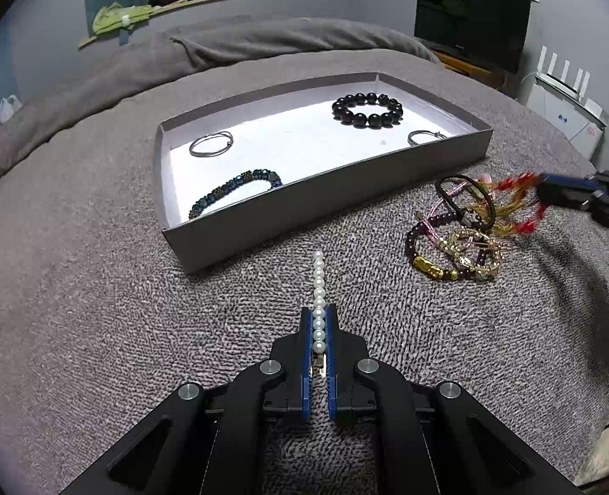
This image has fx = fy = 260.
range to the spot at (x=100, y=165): 26.4 centimetres
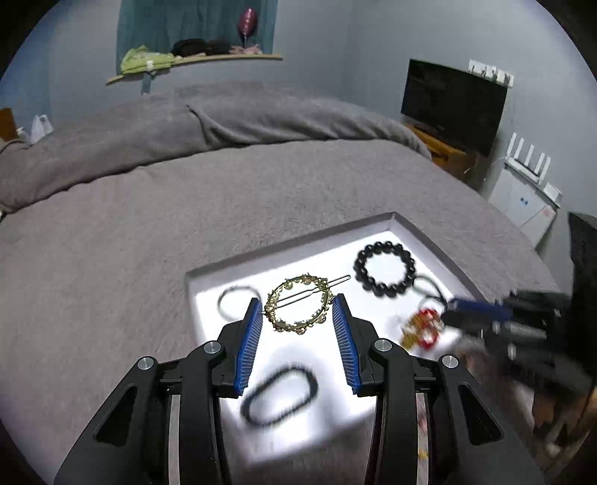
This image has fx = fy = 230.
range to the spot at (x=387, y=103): 159.2 centimetres
